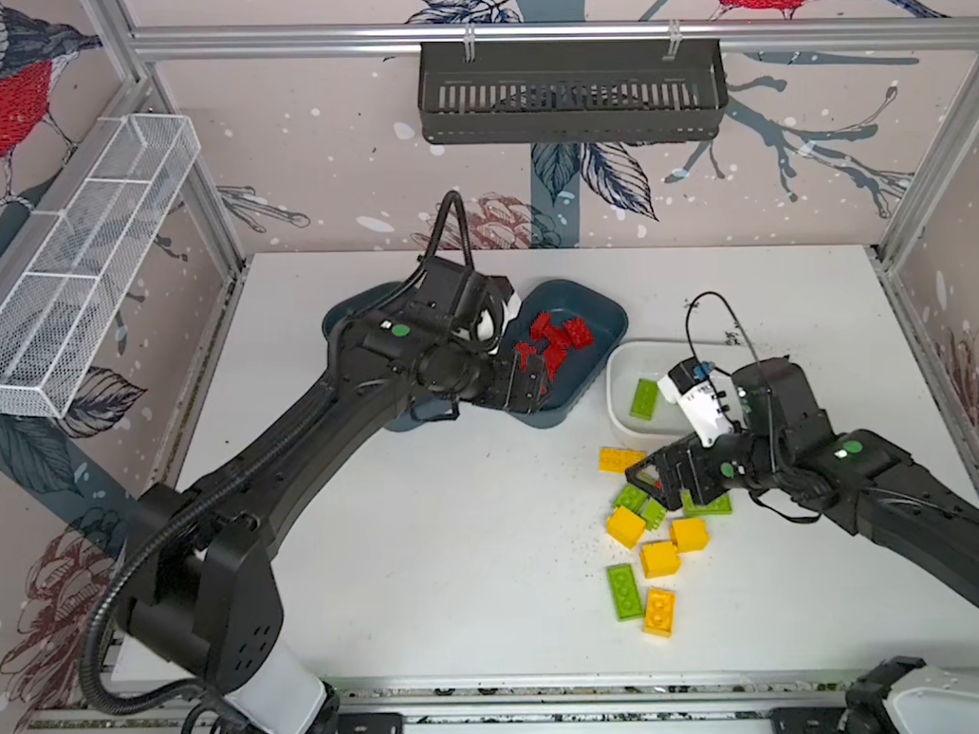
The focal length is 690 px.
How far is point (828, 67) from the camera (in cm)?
102.6
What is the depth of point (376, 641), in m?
0.830
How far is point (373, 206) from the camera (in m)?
1.223
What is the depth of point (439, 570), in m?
0.889
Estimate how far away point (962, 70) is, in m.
1.014
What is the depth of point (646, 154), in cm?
114.7
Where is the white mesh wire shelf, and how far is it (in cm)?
(77, 261), 81.0 cm
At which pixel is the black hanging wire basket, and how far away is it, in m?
(470, 92), 0.974 m
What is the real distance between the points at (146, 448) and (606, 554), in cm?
69.3
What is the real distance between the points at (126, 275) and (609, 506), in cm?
66.7
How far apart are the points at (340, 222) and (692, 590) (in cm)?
84.3
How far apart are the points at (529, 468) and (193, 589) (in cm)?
58.9
